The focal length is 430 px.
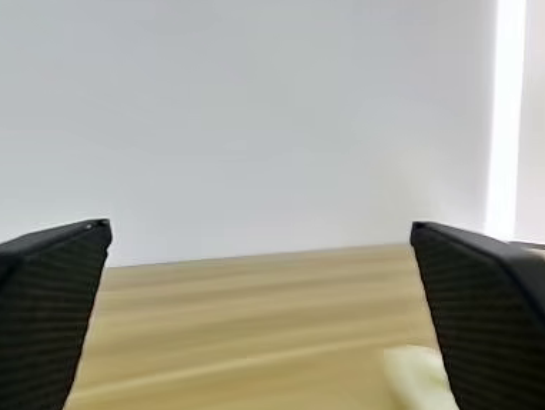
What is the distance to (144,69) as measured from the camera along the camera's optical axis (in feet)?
1.862

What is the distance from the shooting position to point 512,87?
2.877 feet

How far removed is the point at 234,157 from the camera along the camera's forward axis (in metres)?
0.636

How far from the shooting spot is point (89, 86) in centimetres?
54.6

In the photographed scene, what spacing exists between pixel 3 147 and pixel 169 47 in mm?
247

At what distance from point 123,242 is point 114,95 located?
0.663 ft

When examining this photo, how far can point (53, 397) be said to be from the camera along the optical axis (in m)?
0.078

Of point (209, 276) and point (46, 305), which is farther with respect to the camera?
point (209, 276)

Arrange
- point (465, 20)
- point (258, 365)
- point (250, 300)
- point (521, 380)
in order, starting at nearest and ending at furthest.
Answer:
1. point (521, 380)
2. point (258, 365)
3. point (250, 300)
4. point (465, 20)

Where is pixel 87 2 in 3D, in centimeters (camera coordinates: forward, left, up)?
(53.3, 23.8, 26.1)

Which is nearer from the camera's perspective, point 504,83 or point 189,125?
point 189,125

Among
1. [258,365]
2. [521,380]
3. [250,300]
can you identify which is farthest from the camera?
[250,300]

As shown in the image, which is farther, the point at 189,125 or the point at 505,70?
the point at 505,70

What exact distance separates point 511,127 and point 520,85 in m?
0.094

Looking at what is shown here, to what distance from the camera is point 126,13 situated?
551 millimetres

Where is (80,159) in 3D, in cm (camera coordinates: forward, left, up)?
(55.4, 25.2, 6.0)

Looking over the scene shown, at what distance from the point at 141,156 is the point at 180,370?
340 millimetres

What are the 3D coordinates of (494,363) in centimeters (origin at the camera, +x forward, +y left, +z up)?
(7.2, -3.5, -2.5)

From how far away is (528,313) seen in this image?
63 mm

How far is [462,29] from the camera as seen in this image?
2.650 ft

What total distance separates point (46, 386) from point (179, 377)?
25.4cm

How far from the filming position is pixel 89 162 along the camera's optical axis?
21.95 inches

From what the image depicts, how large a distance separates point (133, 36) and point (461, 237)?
57.3 centimetres
